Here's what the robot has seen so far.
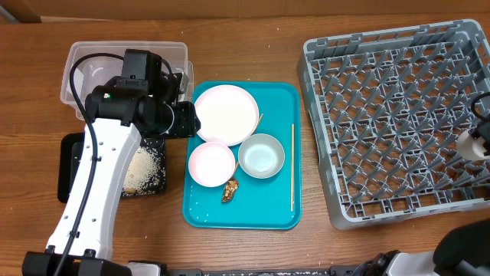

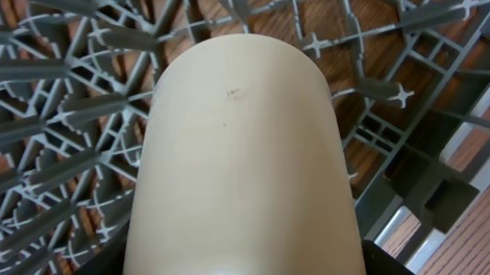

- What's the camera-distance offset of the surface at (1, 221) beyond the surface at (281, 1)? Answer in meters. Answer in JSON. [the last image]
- {"result_m": 0.052}
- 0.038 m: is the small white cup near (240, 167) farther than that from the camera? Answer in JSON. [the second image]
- {"result": true}
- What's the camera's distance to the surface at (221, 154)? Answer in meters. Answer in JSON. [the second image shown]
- {"result_m": 0.085}
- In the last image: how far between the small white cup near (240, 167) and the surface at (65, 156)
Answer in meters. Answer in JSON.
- {"result_m": 0.250}
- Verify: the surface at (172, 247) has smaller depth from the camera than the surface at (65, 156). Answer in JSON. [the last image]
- {"result": true}
